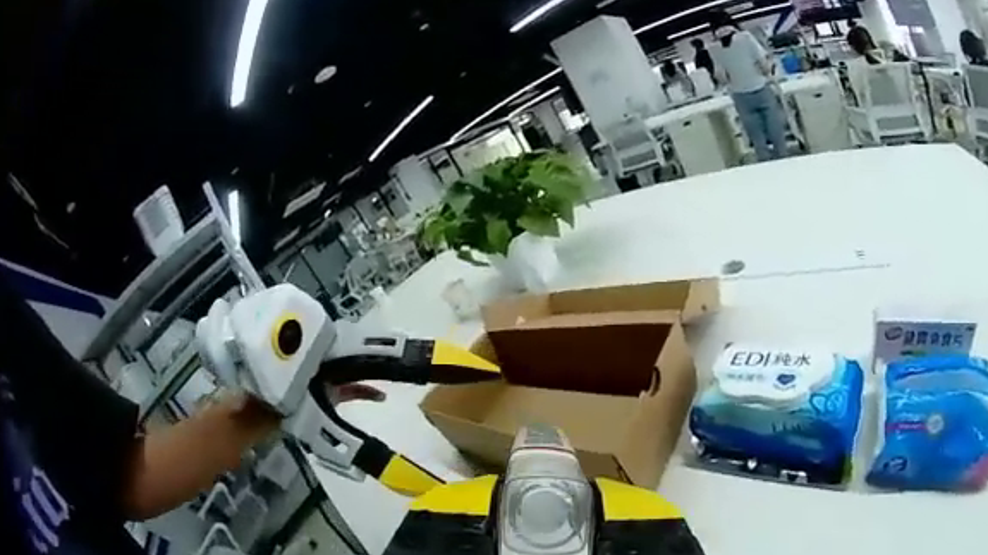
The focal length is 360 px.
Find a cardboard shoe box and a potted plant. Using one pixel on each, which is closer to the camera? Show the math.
Cardboard shoe box: at (595, 363), depth ≈ 42.7 cm
Potted plant: at (500, 213), depth ≈ 71.3 cm
Depths: 42.7 < 71.3
Closer: cardboard shoe box
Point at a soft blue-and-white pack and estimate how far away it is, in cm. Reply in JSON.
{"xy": [779, 411], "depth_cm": 22.5}
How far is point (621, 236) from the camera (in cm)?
85.2
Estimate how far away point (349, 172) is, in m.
5.196
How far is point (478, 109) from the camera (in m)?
5.101
